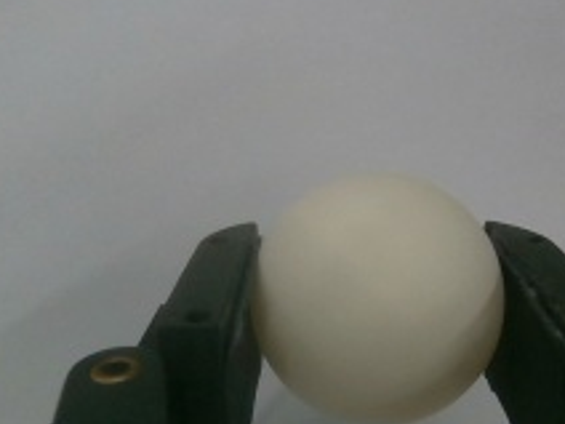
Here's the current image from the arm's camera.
* **the white ball at (377, 297) distance from the spot at pixel (25, 289) (cm):** 11
* **real distance the spot at pixel (467, 193) to the spot at pixel (198, 172) (cm):** 8
* **distance to the spot at pixel (467, 193) minus distance to the white ball at (377, 297) (cm):** 11
* **the spot at pixel (198, 172) vs the spot at pixel (270, 68) nearer:** spot at pixel (198, 172)
* **depth offset the spot at pixel (227, 177) relative to the spot at pixel (291, 404) (cm):** 4
* **measured depth of the spot at pixel (25, 289) (cm):** 15
* **d(the spot at pixel (291, 404), the spot at pixel (227, 177)) (cm):** 7
* **distance the spot at pixel (270, 68) to the spot at pixel (54, 366) (cm):** 12
